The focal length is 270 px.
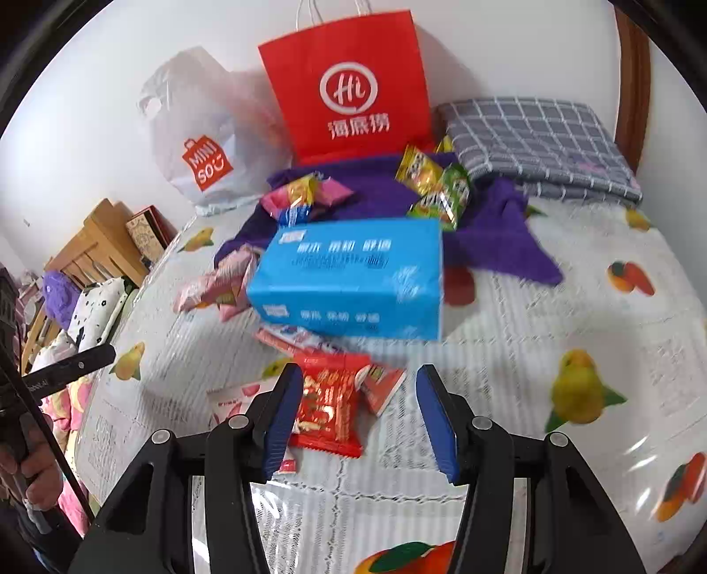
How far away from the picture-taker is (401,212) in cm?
32.1

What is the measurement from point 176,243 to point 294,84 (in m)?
0.361

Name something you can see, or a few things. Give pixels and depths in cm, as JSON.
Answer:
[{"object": "blue box", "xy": [353, 277], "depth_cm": 18.8}, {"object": "red snack packet", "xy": [329, 405], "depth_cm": 16.1}, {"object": "bed sheet", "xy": [530, 353], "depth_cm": 17.9}]

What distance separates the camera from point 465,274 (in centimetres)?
24.2

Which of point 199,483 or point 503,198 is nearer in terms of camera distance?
point 199,483

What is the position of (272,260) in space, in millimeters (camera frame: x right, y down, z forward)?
(-73, -34, 221)

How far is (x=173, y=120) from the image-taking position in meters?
0.286

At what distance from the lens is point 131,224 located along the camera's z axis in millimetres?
624

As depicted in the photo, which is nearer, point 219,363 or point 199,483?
point 199,483

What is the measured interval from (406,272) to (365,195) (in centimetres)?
22.4

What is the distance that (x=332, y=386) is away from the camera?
6.52 inches

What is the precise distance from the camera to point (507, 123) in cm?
33.4

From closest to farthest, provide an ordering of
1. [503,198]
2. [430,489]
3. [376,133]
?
[430,489] < [503,198] < [376,133]

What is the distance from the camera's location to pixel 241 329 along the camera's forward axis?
0.258m

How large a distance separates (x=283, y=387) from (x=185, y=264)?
381 mm

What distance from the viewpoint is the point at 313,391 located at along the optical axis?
166 millimetres

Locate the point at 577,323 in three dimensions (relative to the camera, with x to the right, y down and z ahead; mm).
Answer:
(190, 20, 181)

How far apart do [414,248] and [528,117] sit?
0.403 m
